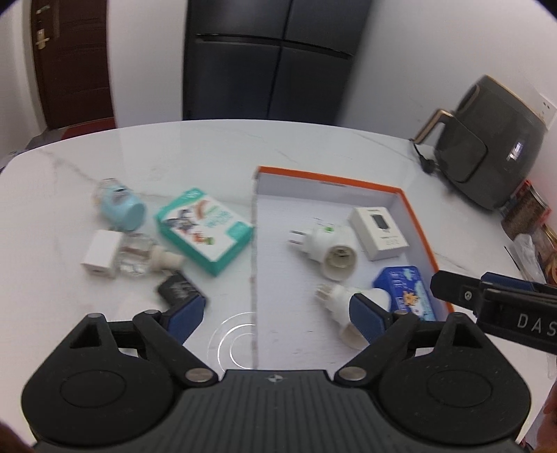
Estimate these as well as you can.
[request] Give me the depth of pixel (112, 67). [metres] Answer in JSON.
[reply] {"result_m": 0.791}
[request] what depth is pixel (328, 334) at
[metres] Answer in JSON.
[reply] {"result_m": 0.258}
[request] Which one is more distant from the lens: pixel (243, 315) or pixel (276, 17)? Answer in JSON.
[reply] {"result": "pixel (276, 17)"}
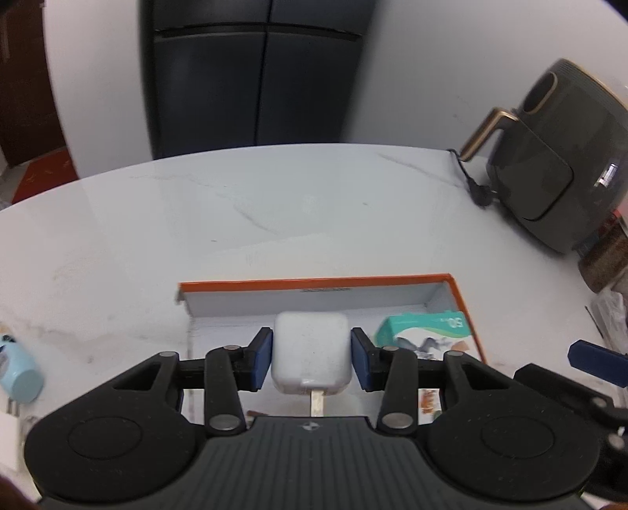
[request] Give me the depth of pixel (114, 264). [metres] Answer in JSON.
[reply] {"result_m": 0.243}
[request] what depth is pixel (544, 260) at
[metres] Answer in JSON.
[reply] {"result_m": 0.375}
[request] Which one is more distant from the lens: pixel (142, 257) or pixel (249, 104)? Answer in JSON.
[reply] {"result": "pixel (249, 104)"}
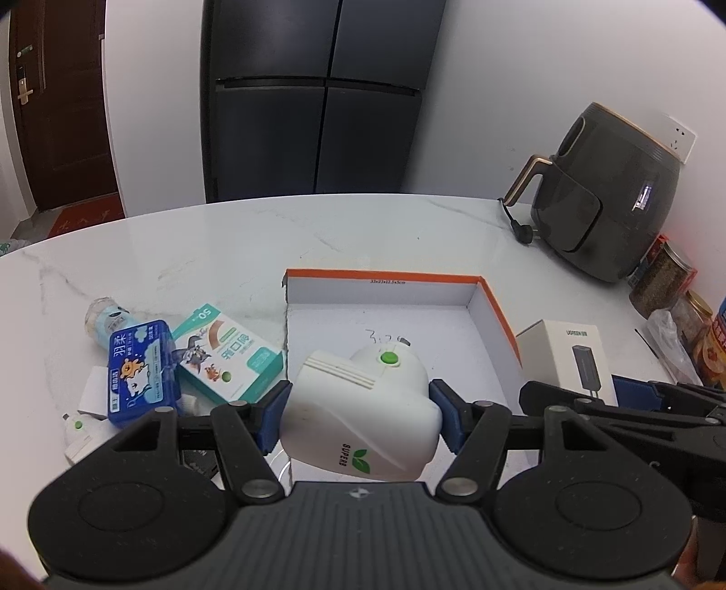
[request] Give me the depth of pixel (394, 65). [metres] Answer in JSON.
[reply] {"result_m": 1.035}
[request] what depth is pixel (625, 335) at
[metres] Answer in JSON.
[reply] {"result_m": 0.444}
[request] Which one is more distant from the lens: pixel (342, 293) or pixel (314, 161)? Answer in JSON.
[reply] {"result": "pixel (314, 161)"}
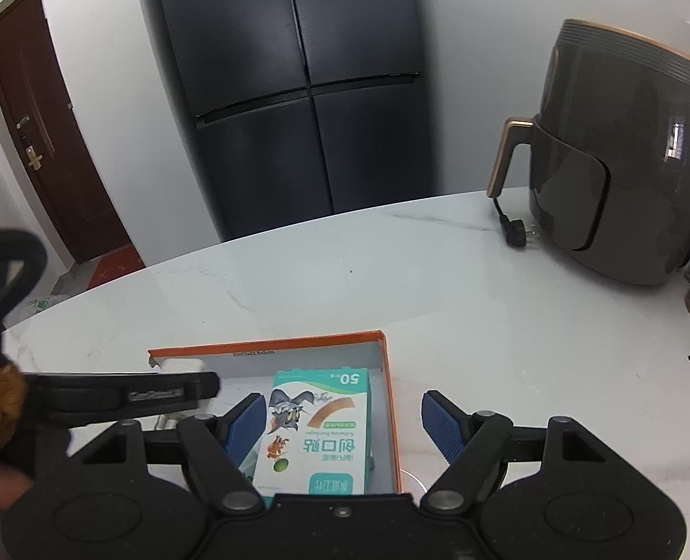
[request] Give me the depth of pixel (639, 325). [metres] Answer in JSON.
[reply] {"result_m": 0.292}
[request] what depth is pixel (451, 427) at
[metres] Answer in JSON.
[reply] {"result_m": 0.097}
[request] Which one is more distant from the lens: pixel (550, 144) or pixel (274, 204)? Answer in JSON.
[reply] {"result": "pixel (274, 204)"}
